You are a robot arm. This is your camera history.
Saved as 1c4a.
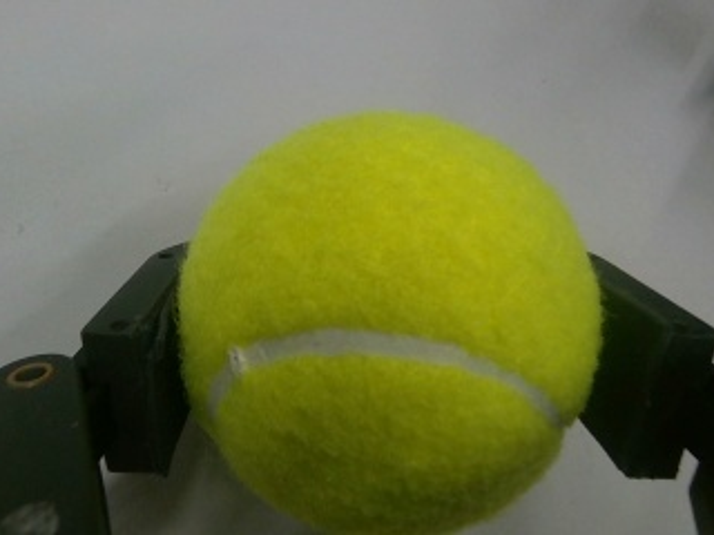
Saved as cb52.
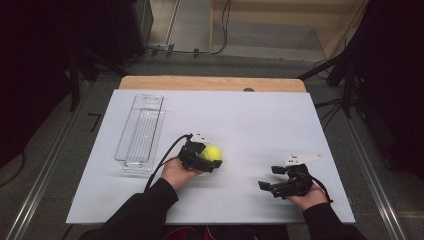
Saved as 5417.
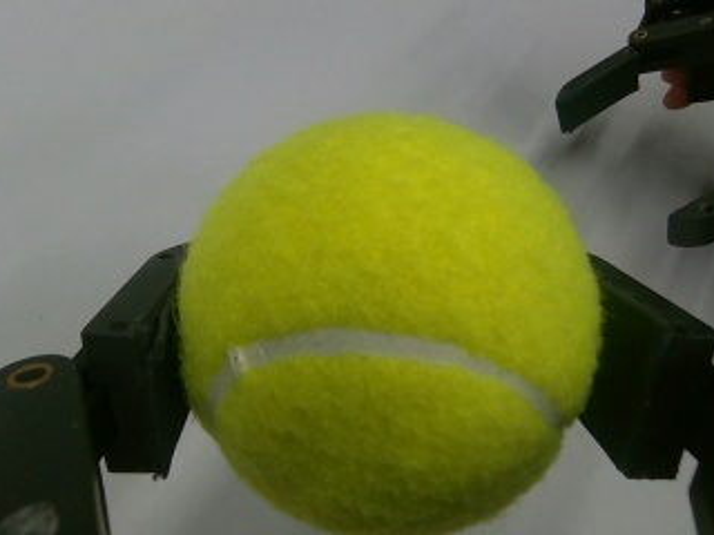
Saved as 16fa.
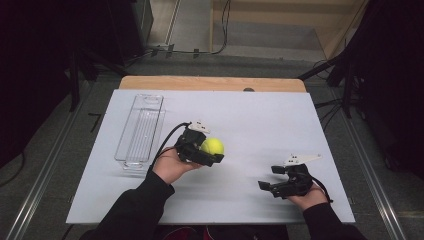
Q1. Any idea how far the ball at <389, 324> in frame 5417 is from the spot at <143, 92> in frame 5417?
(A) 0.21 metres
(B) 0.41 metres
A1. (A) 0.21 metres

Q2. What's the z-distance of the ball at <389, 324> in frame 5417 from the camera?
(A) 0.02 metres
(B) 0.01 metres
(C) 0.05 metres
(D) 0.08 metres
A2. (C) 0.05 metres

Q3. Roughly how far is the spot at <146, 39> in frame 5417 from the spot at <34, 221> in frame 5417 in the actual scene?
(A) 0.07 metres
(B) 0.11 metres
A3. (B) 0.11 metres

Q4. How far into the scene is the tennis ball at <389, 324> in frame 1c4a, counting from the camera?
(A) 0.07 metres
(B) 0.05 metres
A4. (B) 0.05 metres

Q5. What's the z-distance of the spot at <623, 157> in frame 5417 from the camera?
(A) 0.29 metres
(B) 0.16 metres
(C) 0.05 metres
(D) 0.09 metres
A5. (A) 0.29 metres

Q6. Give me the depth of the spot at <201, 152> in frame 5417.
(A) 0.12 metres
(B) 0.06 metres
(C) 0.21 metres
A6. (C) 0.21 metres

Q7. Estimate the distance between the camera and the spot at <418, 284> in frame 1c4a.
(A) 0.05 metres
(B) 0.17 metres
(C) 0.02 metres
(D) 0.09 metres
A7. (A) 0.05 metres

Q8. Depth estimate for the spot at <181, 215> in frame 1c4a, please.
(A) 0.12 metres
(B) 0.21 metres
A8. (A) 0.12 metres

